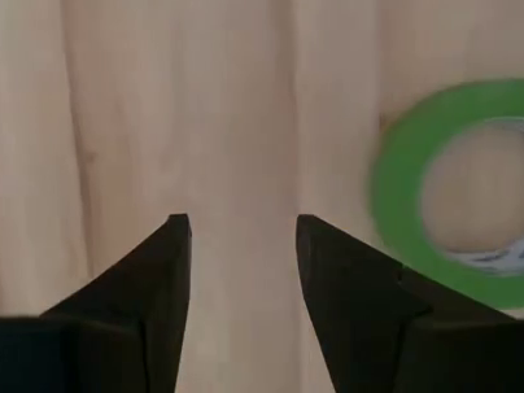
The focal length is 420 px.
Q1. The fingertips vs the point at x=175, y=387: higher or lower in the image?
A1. In the image, the fingertips appear higher than the point at x=175, y=387.

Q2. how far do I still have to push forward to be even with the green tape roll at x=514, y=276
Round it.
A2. That'd be 9cm.

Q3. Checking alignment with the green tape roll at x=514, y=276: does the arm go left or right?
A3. From what I can see, right.

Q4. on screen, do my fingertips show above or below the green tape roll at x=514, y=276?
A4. In the photo, the fingertips are above the green tape roll at x=514, y=276.

